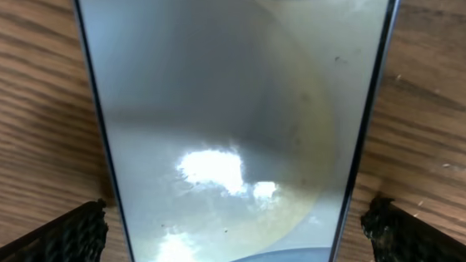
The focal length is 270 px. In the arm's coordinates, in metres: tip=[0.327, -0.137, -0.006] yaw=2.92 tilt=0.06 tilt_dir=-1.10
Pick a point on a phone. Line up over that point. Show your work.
Phone: at (236, 55)
Where the gripper would land: (226, 216)
Offset right in the picture ≈ 0.003 m
Offset up in the picture ≈ 0.056 m
Picture right, in the arm's axes = (cos(yaw), sin(yaw)) = (cos(2.92), sin(2.92)) = (-0.976, 0.220)
Picture up, in the arm's axes = (-sin(yaw), cos(yaw)) = (-0.220, -0.976)
Move = offset right · picture right + offset up · picture up = 0.003 · (-0.976, 0.220) + 0.056 · (-0.220, -0.976) = (-0.015, -0.054) m
Goal = tip + move = (0.327, -0.137) + (-0.015, -0.054) = (0.312, -0.191) m
Distance to move = √((-0.015)² + (-0.054)²) = 0.056 m
Already lined up (within 0.02 m)? 0.056 ≥ 0.02, so no
